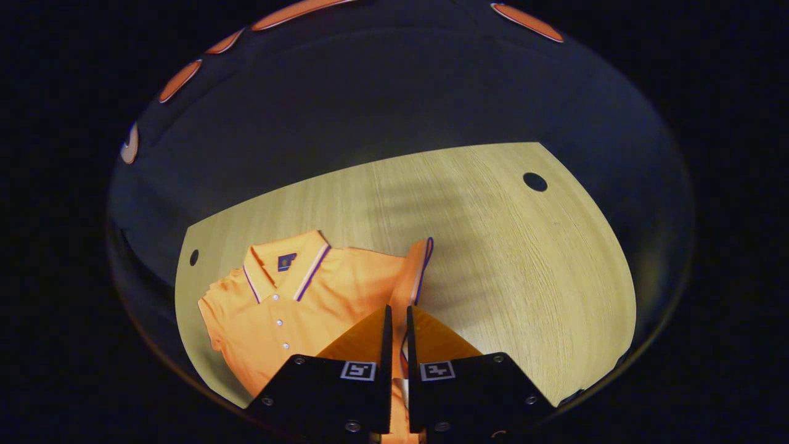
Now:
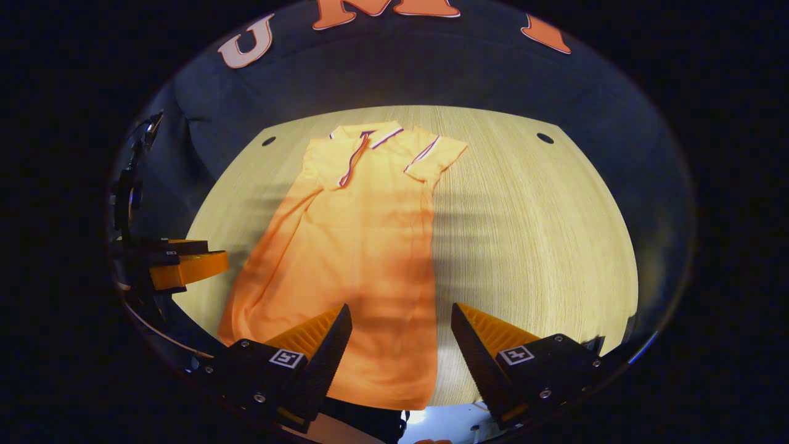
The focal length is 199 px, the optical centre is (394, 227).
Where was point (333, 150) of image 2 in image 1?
[254, 300]
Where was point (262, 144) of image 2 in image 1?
[190, 260]
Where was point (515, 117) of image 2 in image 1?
[491, 151]
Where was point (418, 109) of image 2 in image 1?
[348, 179]
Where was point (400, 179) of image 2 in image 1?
hidden
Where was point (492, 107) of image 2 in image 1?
[457, 144]
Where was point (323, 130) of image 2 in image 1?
[238, 245]
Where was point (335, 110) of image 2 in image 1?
[247, 197]
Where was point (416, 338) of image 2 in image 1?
out of view
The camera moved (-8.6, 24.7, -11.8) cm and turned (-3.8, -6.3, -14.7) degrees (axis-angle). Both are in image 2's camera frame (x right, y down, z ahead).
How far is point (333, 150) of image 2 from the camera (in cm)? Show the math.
Same point in image 1: (254, 300)
Lens distortion: too large to triangulate
Depth ≈ 38.6 cm
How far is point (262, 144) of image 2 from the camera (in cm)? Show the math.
Same point in image 1: (190, 260)
Lens distortion: too large to triangulate
Depth ≈ 48.9 cm
